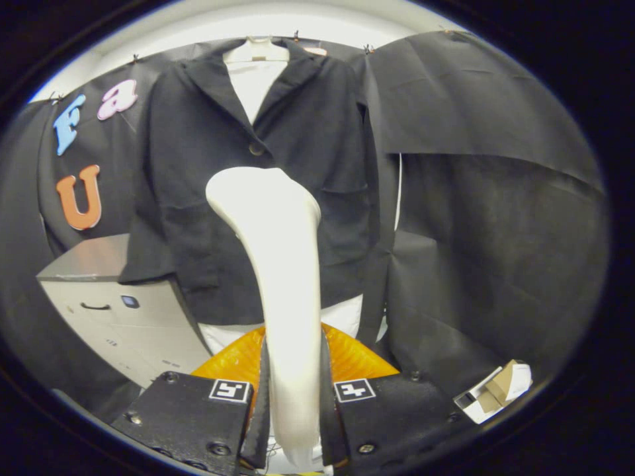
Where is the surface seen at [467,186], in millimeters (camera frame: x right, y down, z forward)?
(541, -208, 592)

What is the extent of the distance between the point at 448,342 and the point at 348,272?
82.9 centimetres

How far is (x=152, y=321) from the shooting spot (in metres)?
0.327

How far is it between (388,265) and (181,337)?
92.8 cm

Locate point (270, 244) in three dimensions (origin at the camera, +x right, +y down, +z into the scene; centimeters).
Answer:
(-2.8, 0.5, 12.4)

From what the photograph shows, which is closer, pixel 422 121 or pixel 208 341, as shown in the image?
pixel 208 341

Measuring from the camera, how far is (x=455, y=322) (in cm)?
71.6

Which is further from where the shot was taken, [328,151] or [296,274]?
[328,151]

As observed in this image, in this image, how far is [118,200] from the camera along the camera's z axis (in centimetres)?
47.8

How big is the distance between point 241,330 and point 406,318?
2.976 feet

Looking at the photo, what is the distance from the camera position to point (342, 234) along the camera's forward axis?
353 millimetres

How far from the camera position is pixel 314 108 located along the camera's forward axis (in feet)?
0.968

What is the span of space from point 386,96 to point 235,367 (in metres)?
1.063

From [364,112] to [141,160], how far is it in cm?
42.9

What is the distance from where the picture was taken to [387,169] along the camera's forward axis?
34.43 inches

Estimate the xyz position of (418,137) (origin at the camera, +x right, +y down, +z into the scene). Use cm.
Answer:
(38.5, -42.4, 64.1)

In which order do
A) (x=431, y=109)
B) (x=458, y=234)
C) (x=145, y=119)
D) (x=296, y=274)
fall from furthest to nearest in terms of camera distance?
(x=458, y=234)
(x=431, y=109)
(x=145, y=119)
(x=296, y=274)

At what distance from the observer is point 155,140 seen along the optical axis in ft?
0.769

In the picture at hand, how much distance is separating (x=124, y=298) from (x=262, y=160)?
1.368 feet

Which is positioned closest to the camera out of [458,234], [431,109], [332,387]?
[332,387]

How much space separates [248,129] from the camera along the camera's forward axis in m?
0.254

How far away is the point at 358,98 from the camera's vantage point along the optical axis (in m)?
0.317

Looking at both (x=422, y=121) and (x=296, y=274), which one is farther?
(x=422, y=121)
